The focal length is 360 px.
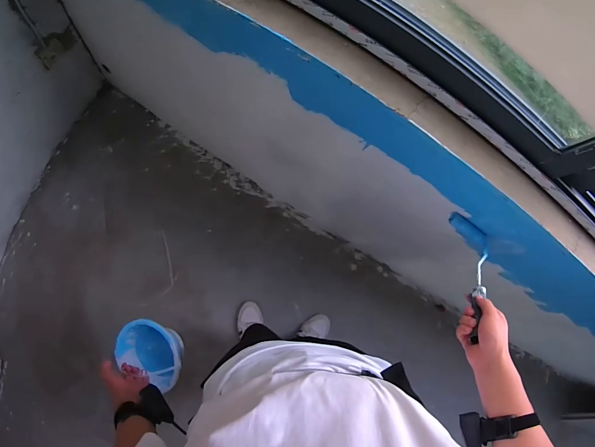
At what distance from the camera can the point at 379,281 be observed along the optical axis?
1.491 meters

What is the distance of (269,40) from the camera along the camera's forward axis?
0.526m

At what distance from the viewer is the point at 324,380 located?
1.245 ft

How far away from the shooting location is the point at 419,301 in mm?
1471

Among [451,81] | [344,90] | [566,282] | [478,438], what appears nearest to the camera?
[478,438]

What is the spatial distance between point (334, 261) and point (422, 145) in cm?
99.1

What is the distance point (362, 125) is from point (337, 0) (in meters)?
0.228

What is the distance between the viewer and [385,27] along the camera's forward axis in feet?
1.516

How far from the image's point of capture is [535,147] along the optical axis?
0.479m

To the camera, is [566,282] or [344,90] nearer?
[344,90]

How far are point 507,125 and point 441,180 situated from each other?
0.547 ft

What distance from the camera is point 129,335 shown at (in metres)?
0.787

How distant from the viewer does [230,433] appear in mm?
280

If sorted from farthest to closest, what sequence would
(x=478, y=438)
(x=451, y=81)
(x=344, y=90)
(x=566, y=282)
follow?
(x=566, y=282), (x=344, y=90), (x=451, y=81), (x=478, y=438)

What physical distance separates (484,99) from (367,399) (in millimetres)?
452

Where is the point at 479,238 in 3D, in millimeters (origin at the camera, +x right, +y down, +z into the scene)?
(381, 31, 687)

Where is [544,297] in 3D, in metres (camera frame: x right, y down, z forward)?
(0.640, 0.201, 0.766)

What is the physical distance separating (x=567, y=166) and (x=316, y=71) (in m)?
0.447

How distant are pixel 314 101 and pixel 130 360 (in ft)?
2.356

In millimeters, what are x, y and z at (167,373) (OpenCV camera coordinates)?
(-321, 340, 752)

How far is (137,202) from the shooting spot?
1.399 metres
